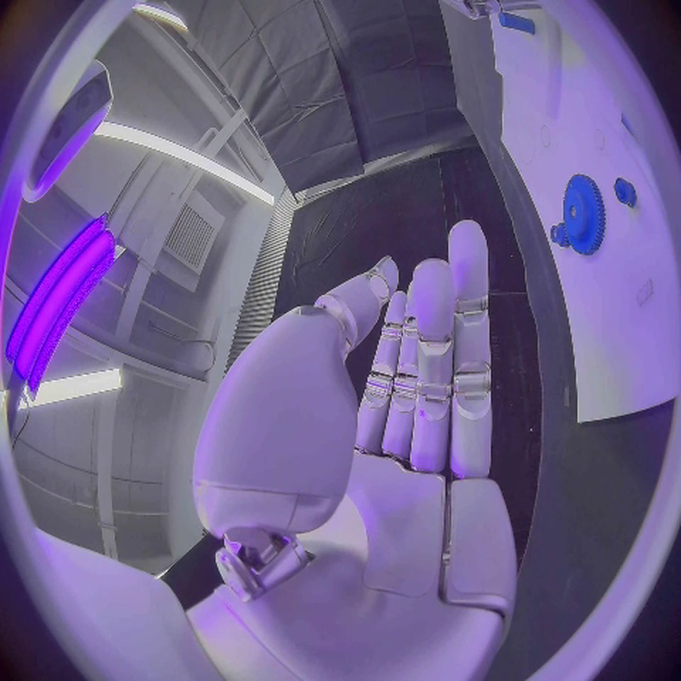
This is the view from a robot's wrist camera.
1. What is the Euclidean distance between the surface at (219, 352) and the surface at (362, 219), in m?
About 1.38 m
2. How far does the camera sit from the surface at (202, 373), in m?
About 1.44 m
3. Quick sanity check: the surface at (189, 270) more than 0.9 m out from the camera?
Yes
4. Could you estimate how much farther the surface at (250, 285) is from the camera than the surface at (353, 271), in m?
About 0.49 m
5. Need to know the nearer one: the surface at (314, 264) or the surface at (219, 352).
The surface at (314, 264)
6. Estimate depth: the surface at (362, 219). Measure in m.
About 1.01 m
